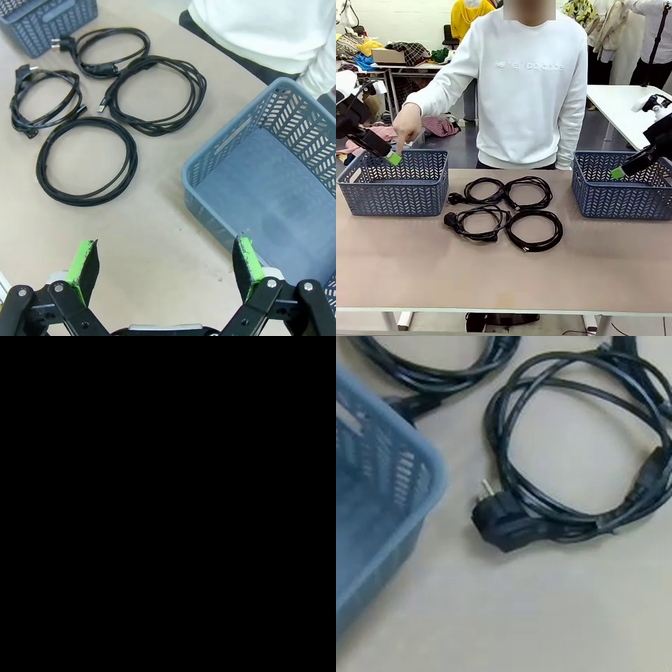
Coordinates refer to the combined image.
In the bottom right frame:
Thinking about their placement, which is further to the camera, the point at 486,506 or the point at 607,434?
the point at 607,434

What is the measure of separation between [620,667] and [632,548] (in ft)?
0.309

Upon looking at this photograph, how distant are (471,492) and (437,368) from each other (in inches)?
4.36

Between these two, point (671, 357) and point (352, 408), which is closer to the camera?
point (352, 408)

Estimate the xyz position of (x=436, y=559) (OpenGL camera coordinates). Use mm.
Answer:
(-49, -40, -407)

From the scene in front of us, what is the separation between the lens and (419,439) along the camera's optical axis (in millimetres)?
297

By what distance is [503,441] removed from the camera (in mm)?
428

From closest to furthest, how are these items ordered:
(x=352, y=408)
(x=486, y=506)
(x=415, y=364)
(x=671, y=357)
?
(x=352, y=408), (x=486, y=506), (x=415, y=364), (x=671, y=357)

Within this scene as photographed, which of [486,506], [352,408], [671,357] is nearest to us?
[352,408]

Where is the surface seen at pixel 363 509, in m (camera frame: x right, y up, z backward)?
(-0.103, -0.003, -0.406)

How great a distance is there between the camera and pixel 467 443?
438 millimetres

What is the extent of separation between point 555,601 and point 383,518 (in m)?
0.141

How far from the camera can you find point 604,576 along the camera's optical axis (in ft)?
1.391

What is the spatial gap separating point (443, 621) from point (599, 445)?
189 mm

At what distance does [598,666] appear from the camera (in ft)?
1.320

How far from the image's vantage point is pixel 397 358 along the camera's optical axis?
436 mm

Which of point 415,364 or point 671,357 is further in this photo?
point 671,357

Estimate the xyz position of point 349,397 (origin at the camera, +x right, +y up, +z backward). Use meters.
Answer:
(-0.089, 0.063, -0.315)

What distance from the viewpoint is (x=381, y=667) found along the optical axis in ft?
1.238

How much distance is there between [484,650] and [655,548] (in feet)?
0.521

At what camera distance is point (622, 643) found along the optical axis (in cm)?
41.0

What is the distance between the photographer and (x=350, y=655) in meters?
0.376

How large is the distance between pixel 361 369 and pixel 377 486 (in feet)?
0.345
